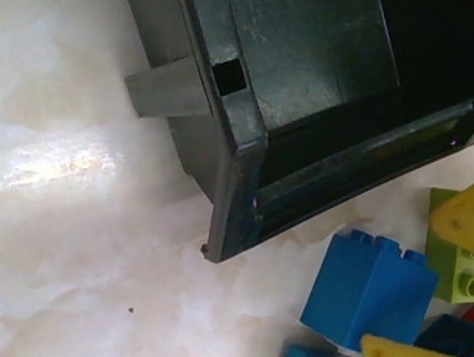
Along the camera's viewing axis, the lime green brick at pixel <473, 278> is 24.4 cm out.
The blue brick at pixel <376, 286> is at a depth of 21.3 cm.
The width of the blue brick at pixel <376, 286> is 4.3 cm.
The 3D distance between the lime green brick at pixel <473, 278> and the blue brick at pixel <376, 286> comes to 5.8 cm.
